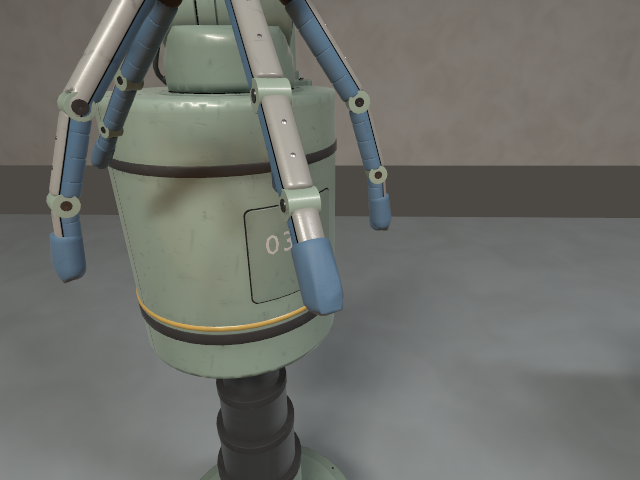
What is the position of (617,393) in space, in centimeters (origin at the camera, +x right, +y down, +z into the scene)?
(117.2, 60.5, 153.7)

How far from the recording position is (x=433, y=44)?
4.36 m

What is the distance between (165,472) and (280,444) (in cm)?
81.2

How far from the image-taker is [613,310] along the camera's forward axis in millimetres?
2044

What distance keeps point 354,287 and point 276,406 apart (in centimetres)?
163.5

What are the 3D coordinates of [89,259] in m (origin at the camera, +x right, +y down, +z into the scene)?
(-1.560, 0.132, 2.640)

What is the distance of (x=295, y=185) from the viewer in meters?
0.14

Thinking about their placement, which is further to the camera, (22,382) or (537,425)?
(22,382)

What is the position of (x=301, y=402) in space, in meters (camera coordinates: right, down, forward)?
(-0.072, 0.630, 1.512)

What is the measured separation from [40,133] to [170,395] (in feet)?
16.18

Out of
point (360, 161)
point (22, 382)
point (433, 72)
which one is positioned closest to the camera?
point (22, 382)

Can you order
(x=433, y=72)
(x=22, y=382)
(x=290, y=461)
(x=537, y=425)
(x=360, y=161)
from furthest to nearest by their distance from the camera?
1. (x=360, y=161)
2. (x=433, y=72)
3. (x=22, y=382)
4. (x=537, y=425)
5. (x=290, y=461)

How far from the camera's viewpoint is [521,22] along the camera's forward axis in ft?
13.89

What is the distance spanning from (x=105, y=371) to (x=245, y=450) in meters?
1.30

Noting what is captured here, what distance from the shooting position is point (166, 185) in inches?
15.64

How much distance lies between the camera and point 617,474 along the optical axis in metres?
1.24

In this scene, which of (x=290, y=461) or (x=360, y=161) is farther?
(x=360, y=161)

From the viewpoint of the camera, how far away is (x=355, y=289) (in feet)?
7.41

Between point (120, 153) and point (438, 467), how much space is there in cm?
133.1

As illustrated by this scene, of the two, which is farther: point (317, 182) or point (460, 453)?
point (460, 453)

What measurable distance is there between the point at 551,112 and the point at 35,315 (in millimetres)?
5288

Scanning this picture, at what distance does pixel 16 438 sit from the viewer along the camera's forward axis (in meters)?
1.38

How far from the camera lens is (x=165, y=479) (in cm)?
123.7
